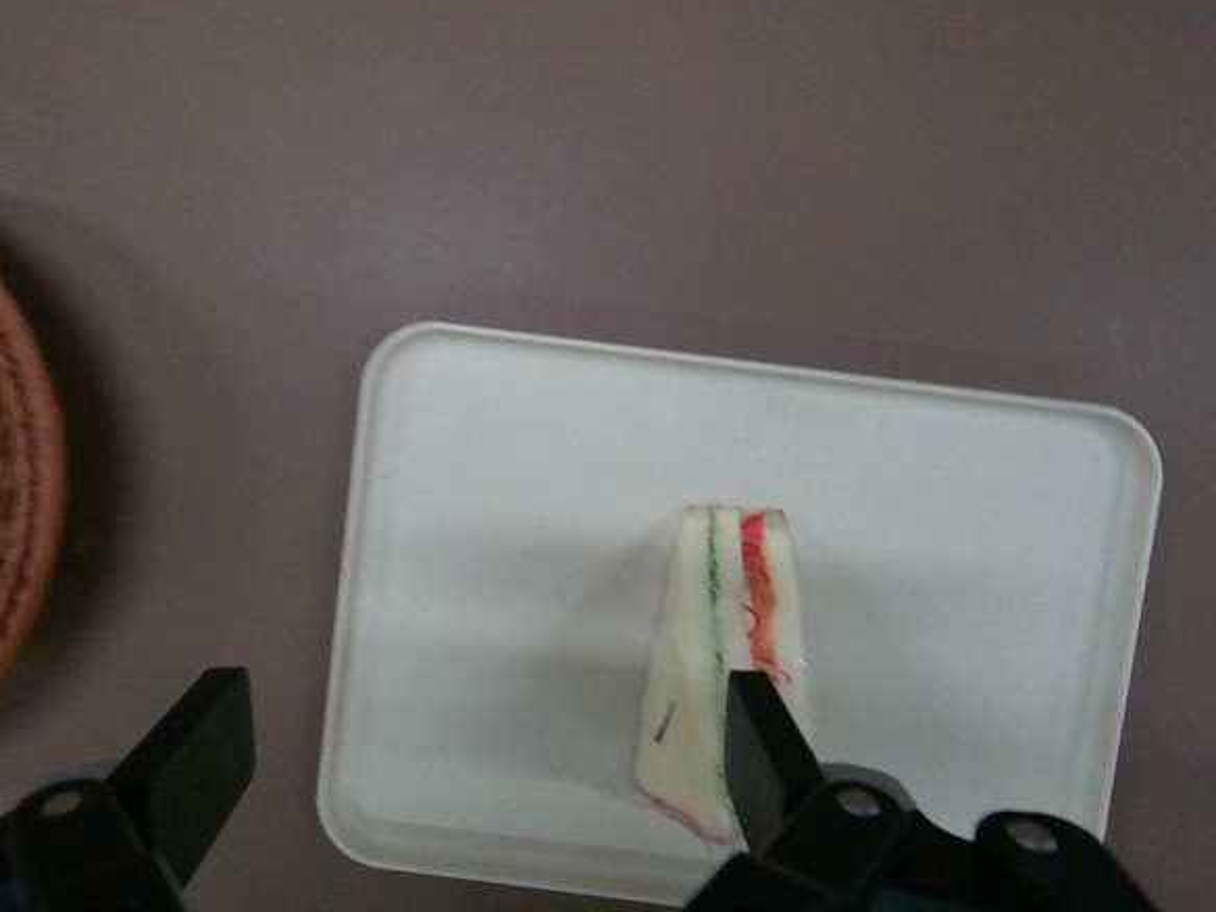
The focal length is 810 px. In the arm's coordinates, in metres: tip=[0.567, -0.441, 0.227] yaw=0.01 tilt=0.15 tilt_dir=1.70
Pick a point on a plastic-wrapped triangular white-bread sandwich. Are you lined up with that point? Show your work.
Plastic-wrapped triangular white-bread sandwich: pixel (731, 594)
Where the gripper would land: (536, 524)
Offset right in the picture ≈ 0.092 m
Offset up in the picture ≈ -0.034 m
Picture right, in the arm's axes = (cos(yaw), sin(yaw)) = (cos(0.01), sin(0.01)) = (1.000, 0.010)
Picture up, in the arm's axes = (-sin(yaw), cos(yaw)) = (-0.010, 1.000)
Move = offset right * picture right + offset up * picture up = 0.092 * (1.000, 0.010) + (-0.034) * (-0.010, 1.000) = (0.092, -0.033) m
Goal = tip + move = (0.567, -0.441) + (0.092, -0.033) = (0.659, -0.474) m
Length of the move = sqrt(0.092^2 + (-0.033)^2) = 0.098 m
Lined up (within 0.02 m)? 0.098 >= 0.02, so no
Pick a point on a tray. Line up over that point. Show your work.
Tray: pixel (973, 527)
Where the gripper would land: (536, 524)
Offset right in the picture ≈ 0.208 m
Offset up in the picture ≈ -0.005 m
Picture right, in the arm's axes = (cos(yaw), sin(yaw)) = (cos(0.01), sin(0.01)) = (1.000, 0.010)
Picture up, in the arm's axes = (-sin(yaw), cos(yaw)) = (-0.010, 1.000)
Move = offset right * picture right + offset up * picture up = 0.208 * (1.000, 0.010) + (-0.005) * (-0.010, 1.000) = (0.208, -0.003) m
Goal = tip + move = (0.567, -0.441) + (0.208, -0.003) = (0.775, -0.444) m
Length of the move = sqrt(0.208^2 + (-0.003)^2) = 0.208 m
Lined up before the move (within 0.02 m)? 0.208 >= 0.02, so no
